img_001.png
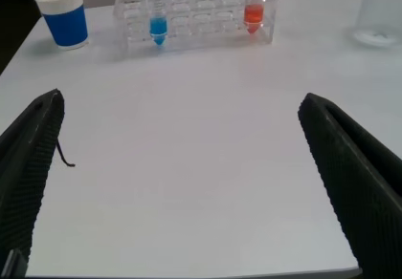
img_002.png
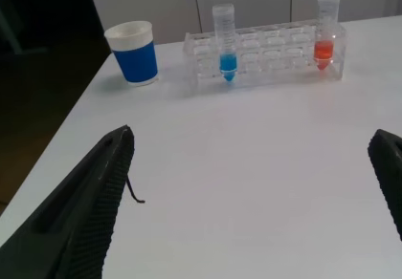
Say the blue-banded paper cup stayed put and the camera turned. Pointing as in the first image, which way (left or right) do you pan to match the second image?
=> left
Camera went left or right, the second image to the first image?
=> right
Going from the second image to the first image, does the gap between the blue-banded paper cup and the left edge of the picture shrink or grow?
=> shrink
